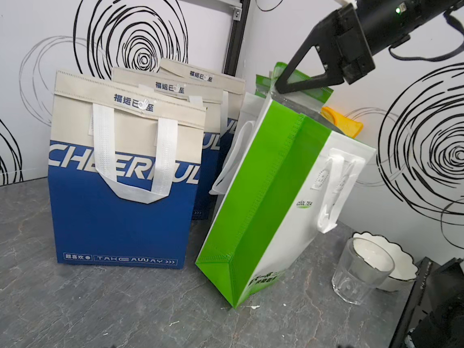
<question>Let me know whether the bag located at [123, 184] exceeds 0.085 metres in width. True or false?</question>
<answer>true</answer>
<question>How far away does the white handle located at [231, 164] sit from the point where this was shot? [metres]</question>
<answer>Its depth is about 0.413 metres.</answer>
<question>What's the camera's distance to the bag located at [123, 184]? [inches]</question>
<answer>It's about 14.4 inches away.</answer>
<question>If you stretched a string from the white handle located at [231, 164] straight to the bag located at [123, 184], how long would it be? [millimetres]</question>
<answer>It comes to 157 millimetres.</answer>
